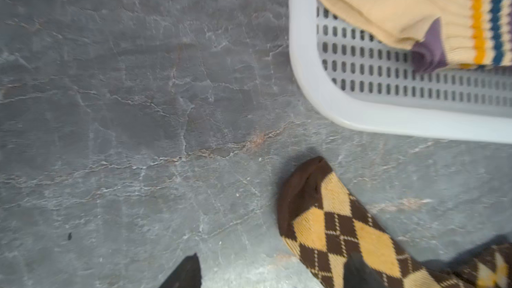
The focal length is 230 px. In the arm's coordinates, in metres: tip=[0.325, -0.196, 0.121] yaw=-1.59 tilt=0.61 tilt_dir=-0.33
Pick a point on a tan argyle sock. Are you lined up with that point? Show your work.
Tan argyle sock: at (327, 227)
Going straight down, the gripper lands at: (241, 214)
Gap right in the image: about 0.076 m
Gap up in the image: about -0.012 m
Image right, in the arm's axes = (cos(yaw), sin(yaw)) = (cos(-1.59), sin(-1.59)) = (-0.019, -1.000)
Image up, in the arm's axes = (-sin(yaw), cos(yaw)) = (1.000, -0.019)
Move = gap right * image right + gap up * image up = 0.076 * (-0.019, -1.000) + (-0.012) * (1.000, -0.019) = (-0.013, -0.076) m
Target = tip + move = (0.325, -0.196) + (-0.013, -0.076) = (0.312, -0.272) m
Distance to move = sqrt((-0.013)^2 + (-0.076)^2) = 0.077 m
Lined up (within 0.02 m)? 0.077 >= 0.02, so no
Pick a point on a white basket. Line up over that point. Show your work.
White basket: at (359, 82)
Going straight down, the gripper lands at: (241, 214)
Gap right in the image: about 0.114 m
Gap up in the image: about 0.114 m
Image right, in the arm's axes = (cos(yaw), sin(yaw)) = (cos(-1.59), sin(-1.59)) = (-0.019, -1.000)
Image up, in the arm's axes = (-sin(yaw), cos(yaw)) = (1.000, -0.019)
Move = gap right * image right + gap up * image up = 0.114 * (-0.019, -1.000) + 0.114 * (1.000, -0.019) = (0.112, -0.116) m
Target = tip + move = (0.325, -0.196) + (0.112, -0.116) = (0.437, -0.312) m
Distance to move = sqrt(0.112^2 + (-0.116)^2) = 0.161 m
Lined up before moving (within 0.02 m)? 0.161 >= 0.02, so no
